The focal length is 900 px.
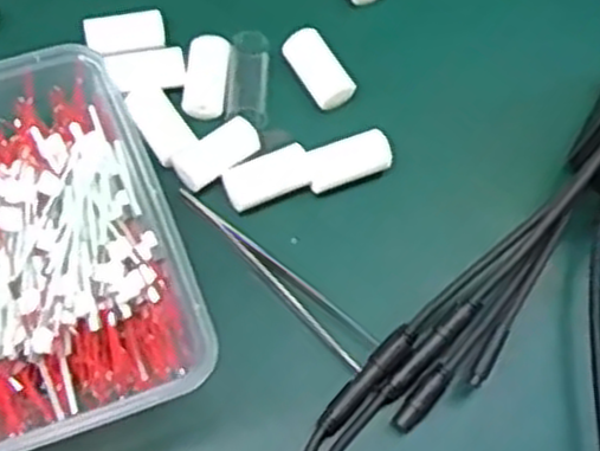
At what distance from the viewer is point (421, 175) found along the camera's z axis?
45.8 centimetres

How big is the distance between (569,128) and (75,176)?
25.3cm

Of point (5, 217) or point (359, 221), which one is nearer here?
point (5, 217)

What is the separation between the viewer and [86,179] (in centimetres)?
37.1

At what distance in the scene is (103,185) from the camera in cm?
37.4

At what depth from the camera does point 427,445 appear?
0.399 meters

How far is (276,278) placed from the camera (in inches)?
16.31

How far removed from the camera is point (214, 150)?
441 millimetres

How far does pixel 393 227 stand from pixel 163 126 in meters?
0.124

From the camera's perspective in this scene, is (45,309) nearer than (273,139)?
Yes

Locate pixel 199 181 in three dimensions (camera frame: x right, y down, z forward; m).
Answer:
(-0.049, -0.021, 0.436)

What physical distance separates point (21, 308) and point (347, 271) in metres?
0.160

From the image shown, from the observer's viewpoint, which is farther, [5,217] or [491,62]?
[491,62]

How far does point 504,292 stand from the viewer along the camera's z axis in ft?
1.343

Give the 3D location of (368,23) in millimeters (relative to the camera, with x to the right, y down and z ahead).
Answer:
(38, -112, 498)

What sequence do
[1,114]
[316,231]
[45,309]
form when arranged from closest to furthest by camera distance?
[45,309] < [1,114] < [316,231]

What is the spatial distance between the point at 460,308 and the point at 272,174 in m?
0.110

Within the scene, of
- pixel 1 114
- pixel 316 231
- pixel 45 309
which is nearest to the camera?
pixel 45 309

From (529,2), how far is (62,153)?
274 mm

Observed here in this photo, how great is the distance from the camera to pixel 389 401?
15.76 inches

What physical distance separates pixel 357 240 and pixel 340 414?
0.299ft

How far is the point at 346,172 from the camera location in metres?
0.444

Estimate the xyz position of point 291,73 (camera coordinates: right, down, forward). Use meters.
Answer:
(-0.004, -0.079, 0.469)
